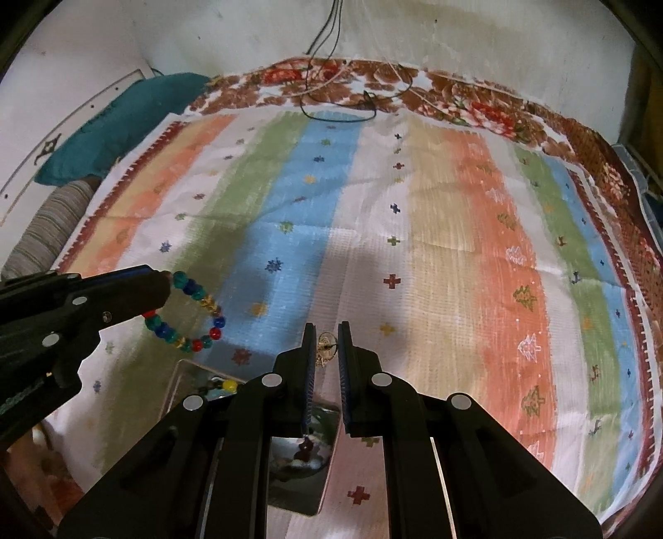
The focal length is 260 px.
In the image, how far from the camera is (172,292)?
0.925ft

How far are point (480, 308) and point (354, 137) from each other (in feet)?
1.283

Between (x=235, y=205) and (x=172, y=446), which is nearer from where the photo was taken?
(x=172, y=446)

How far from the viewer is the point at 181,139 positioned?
1.753 ft

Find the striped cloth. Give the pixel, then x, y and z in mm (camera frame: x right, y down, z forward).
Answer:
(456, 248), at (163, -28, 302)

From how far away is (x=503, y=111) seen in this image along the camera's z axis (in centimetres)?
52.0

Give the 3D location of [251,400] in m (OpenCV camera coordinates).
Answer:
(-0.024, 0.039, 0.068)

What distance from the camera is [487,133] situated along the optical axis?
0.493 meters

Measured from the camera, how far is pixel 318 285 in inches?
11.20

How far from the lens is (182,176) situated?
1.404 feet

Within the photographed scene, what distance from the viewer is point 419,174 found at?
38.8 centimetres

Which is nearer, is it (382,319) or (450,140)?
(382,319)

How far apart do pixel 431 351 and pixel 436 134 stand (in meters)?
0.470

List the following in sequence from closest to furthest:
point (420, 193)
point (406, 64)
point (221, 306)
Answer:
point (221, 306)
point (420, 193)
point (406, 64)

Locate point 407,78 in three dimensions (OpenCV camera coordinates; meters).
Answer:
(0.232, -0.582, 0.586)

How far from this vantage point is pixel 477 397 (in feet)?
0.668

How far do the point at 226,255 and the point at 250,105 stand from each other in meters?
0.546

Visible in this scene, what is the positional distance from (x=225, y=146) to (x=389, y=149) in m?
0.344

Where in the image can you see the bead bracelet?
[187, 311]
